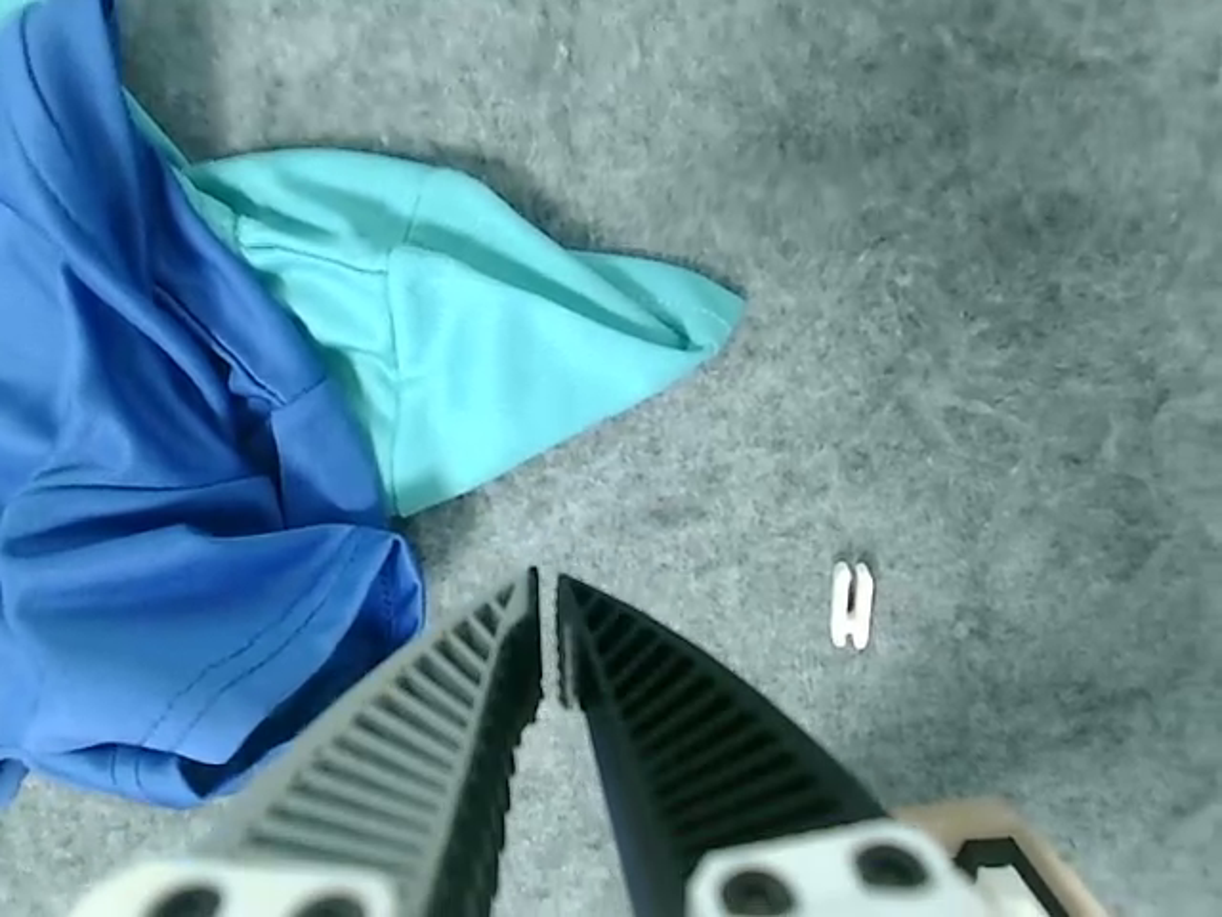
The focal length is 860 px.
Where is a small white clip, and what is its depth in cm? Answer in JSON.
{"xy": [854, 604], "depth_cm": 23.5}
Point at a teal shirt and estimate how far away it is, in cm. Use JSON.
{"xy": [480, 344], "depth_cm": 21.0}
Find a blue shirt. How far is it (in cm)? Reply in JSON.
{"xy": [134, 497], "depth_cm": 19.3}
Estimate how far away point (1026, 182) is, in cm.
21.1
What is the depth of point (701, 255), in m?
0.22
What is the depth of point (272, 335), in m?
0.21
